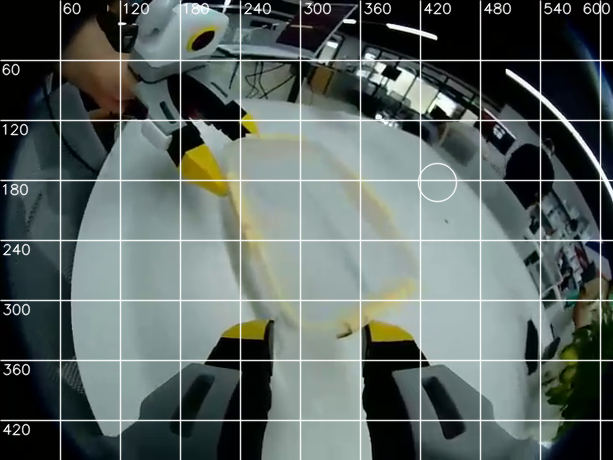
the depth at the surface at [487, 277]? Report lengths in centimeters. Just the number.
29.7
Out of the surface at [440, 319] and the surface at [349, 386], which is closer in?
surface at [349, 386]
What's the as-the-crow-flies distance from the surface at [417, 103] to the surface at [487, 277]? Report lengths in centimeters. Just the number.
534.0
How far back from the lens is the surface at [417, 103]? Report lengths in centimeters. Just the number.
383.6
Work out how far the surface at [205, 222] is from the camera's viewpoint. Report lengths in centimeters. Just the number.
17.7
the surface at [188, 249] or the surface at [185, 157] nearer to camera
surface at [185, 157]
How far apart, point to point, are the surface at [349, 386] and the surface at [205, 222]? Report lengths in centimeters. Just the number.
19.4
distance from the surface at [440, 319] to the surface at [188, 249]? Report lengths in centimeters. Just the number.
28.0
